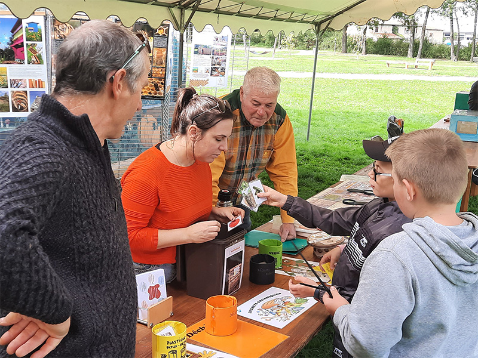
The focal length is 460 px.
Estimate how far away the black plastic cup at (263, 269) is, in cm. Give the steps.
Edges: (262, 253), (262, 284)
Physical size across the view: about 14.8 cm
Size in pixels = 284 - 253 = 31 px
Depth = focal length * physical size / size in pixels = 460 * 14.8 / 31 = 219.6 cm
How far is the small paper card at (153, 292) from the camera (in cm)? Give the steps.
Edges: (144, 272), (146, 323)
Physical size across the view: about 20.2 cm
Size in pixels = sqrt((146 - 144)^2 + (323 - 272)^2) = 51 px
Depth = focal length * physical size / size in pixels = 460 * 20.2 / 51 = 182.2 cm
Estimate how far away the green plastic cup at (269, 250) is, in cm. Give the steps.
Edges: (275, 239), (275, 268)
Physical size across the view: about 15.0 cm
Size in pixels = 268 - 239 = 29 px
Depth = focal length * physical size / size in pixels = 460 * 15.0 / 29 = 237.9 cm
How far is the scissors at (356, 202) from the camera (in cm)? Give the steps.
Edges: (342, 201), (366, 203)
Physical size across the view: about 18.4 cm
Size in pixels = sqrt((366 - 342)^2 + (203 - 201)^2) = 24 px
Depth = focal length * physical size / size in pixels = 460 * 18.4 / 24 = 352.7 cm
